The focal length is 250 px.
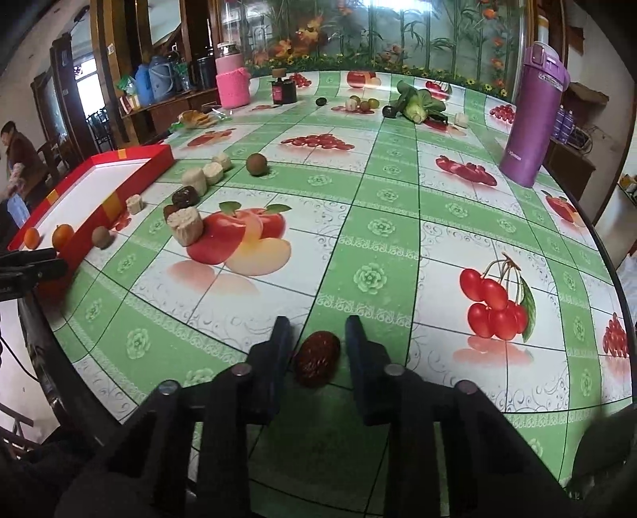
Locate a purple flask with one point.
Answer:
(532, 116)

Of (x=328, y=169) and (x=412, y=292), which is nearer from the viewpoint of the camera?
(x=412, y=292)

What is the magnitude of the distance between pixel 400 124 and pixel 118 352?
1.571 feet

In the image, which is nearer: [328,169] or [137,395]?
[137,395]

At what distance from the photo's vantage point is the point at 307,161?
256 mm

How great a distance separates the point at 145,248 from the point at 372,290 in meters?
0.19

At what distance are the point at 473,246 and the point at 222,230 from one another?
0.20m

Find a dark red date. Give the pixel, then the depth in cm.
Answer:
[317,358], 11.0 cm

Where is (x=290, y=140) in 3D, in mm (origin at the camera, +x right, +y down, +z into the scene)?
(-35, -167, 303)

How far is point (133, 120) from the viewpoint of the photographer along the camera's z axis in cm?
137.0

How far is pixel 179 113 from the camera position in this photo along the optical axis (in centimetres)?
120.4

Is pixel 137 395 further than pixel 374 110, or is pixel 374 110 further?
pixel 374 110

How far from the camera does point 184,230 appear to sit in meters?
0.16

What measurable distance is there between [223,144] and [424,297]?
335mm

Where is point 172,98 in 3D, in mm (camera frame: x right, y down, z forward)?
(-932, -1073, 1130)

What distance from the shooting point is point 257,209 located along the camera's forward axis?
19.9 centimetres

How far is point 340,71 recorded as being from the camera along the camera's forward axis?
500 millimetres

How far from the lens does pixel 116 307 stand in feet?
0.45

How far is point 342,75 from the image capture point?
503 millimetres
